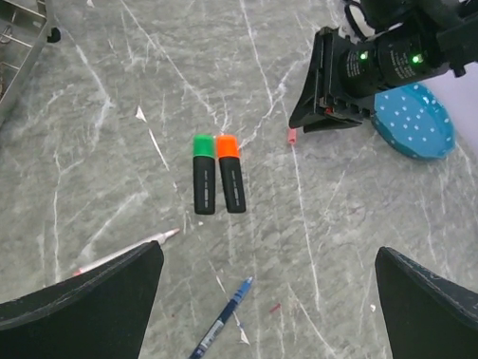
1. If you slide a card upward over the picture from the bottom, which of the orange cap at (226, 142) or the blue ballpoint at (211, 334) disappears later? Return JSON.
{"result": "the orange cap"}
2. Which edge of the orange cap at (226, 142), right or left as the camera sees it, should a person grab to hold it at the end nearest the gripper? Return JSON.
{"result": "right"}
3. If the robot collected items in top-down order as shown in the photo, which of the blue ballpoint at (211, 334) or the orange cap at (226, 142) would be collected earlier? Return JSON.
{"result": "the orange cap"}
